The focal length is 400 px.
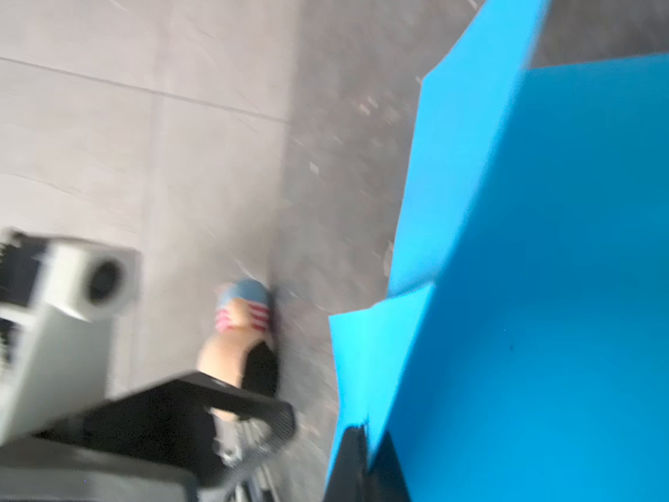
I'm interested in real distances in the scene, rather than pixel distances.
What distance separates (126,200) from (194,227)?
10.0 cm

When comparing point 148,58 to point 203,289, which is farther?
point 203,289

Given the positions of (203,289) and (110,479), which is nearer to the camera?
(110,479)

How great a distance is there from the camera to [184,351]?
700mm

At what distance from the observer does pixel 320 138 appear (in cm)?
45.9

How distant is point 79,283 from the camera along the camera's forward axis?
0.616ft

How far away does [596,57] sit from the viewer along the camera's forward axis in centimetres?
15.1

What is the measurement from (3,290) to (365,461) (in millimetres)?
185

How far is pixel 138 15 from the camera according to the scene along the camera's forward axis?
1.864ft

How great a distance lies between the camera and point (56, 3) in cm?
53.4

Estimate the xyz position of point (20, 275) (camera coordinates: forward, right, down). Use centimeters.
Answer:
(18.8, -13.6, 0.9)

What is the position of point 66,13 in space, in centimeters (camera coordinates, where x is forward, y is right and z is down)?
(54.0, -35.2, -29.7)

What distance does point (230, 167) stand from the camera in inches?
25.82

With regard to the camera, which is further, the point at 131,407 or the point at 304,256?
the point at 304,256

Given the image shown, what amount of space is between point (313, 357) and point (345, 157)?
0.199m

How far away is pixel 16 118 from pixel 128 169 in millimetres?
137

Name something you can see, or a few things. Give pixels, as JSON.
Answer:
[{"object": "blue sheet", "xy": [562, 294]}]

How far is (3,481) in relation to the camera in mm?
139
